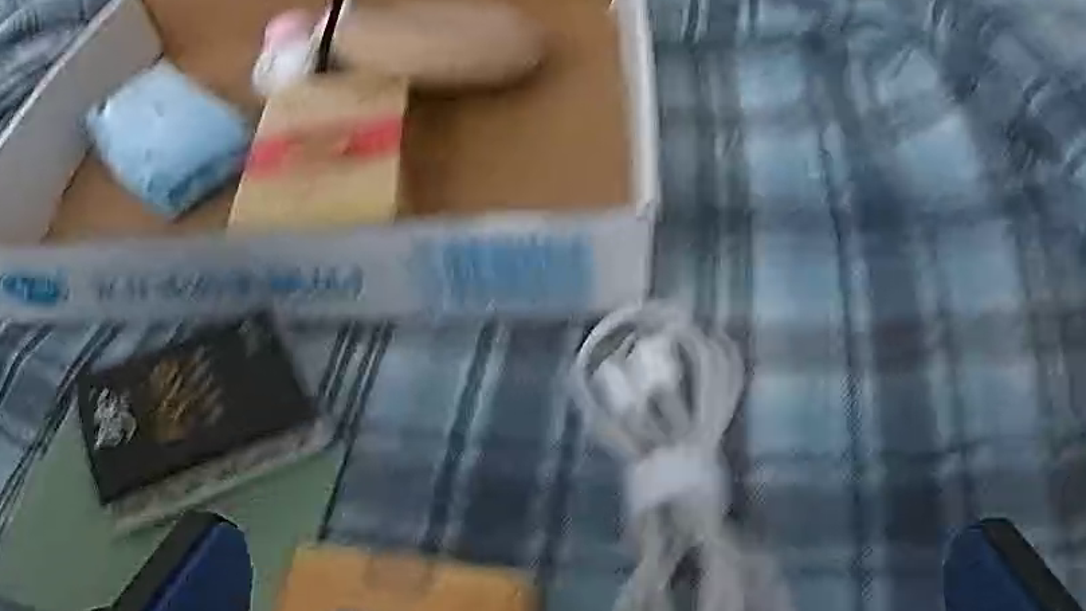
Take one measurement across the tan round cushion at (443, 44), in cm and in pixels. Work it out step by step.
Real span ≈ 8.0 cm
Edge pixels: (332, 44), (545, 44)
Span in the image = 545 − 332 = 213 px
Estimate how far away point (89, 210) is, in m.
0.28
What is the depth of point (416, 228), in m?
0.21
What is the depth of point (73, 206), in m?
0.28
